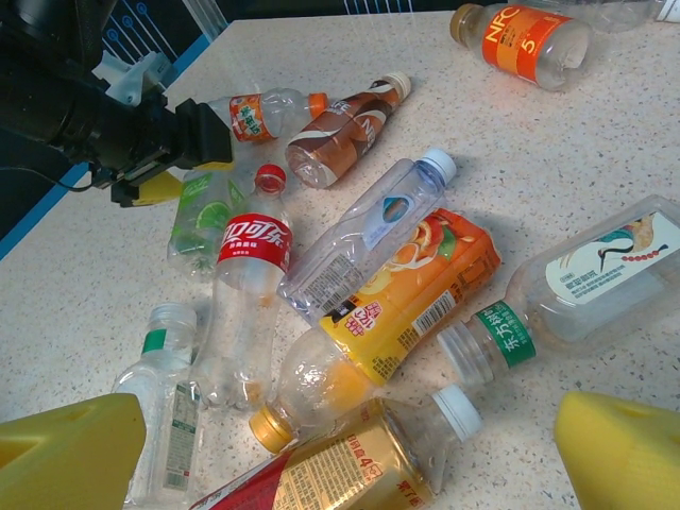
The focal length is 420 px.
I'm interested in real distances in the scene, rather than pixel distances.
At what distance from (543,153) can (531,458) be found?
25.2 cm

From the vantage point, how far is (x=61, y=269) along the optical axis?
524 millimetres

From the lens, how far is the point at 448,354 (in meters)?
0.252

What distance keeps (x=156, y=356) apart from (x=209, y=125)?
0.202 meters

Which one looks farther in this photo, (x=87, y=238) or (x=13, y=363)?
(x=87, y=238)

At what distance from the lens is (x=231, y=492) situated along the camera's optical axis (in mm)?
234

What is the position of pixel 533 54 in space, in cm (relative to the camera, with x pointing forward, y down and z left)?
(36.6, -18.2, -17.1)

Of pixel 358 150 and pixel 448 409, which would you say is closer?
pixel 448 409

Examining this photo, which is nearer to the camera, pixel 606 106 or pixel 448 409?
pixel 448 409

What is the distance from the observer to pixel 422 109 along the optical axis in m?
0.452

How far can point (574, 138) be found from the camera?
362 millimetres

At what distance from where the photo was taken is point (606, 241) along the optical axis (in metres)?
0.241

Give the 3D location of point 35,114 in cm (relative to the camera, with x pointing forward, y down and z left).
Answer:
(27.2, -9.6, 20.2)

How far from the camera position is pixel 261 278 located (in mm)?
340

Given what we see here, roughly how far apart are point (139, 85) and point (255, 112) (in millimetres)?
143

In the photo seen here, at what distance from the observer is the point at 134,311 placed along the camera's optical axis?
0.436 metres

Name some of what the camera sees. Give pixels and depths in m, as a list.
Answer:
- red-and-gold-label bottle (351, 468): 0.218 m
- red-label cola bottle (247, 288): 0.336 m
- orange juice bottle (409, 292): 0.271 m

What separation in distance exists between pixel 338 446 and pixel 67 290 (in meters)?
0.429
